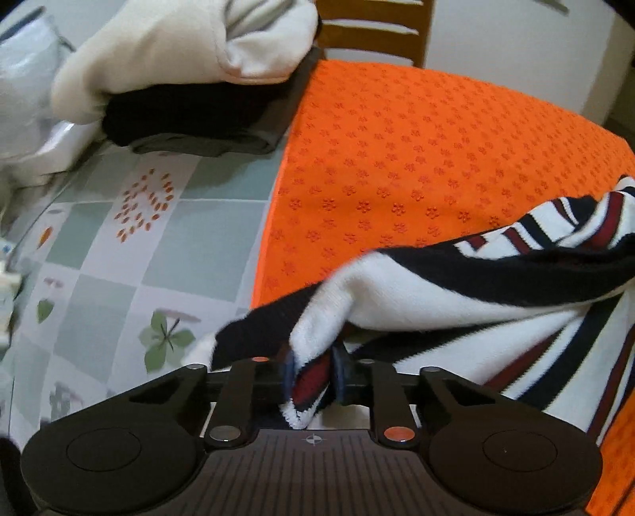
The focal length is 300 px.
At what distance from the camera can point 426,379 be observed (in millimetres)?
85

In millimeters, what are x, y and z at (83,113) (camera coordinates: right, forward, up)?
(-262, 223, 185)

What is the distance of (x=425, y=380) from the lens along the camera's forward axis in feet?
0.280

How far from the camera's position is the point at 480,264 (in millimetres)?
132

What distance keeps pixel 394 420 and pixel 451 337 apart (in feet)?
0.281

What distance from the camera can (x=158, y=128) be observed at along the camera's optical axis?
0.892ft

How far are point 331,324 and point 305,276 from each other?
0.087 meters

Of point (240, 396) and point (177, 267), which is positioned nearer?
point (240, 396)

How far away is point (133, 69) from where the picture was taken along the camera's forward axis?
17.4cm

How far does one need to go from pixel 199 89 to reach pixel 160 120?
7.6cm

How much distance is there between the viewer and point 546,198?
0.227 metres

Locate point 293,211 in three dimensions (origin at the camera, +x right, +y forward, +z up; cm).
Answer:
(-1.7, 24.8, 5.5)

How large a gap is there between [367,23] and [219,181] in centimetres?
90.5

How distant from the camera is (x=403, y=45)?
2.382ft

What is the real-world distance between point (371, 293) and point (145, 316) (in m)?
0.194

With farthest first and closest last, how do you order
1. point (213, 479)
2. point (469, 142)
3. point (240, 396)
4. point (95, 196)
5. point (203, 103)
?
point (95, 196) → point (469, 142) → point (203, 103) → point (240, 396) → point (213, 479)

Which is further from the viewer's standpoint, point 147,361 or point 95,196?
point 95,196

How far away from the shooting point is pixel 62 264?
0.271 metres

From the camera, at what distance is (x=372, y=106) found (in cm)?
30.8

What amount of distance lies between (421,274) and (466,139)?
23.2cm

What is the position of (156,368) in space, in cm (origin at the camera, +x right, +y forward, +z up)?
(-12.4, 20.4, -7.2)

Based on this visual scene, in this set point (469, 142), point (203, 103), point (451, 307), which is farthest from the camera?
point (469, 142)

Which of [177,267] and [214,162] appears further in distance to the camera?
[214,162]
